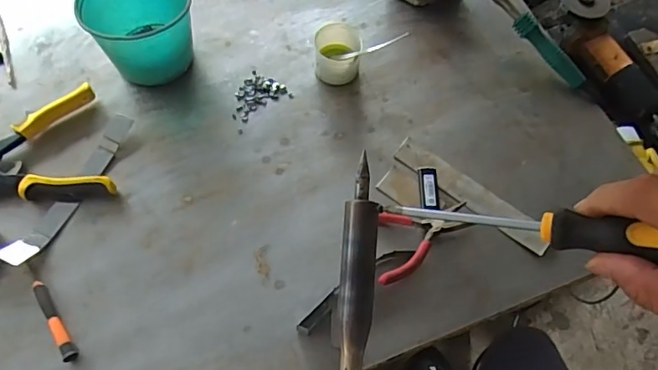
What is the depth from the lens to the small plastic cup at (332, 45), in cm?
69.9
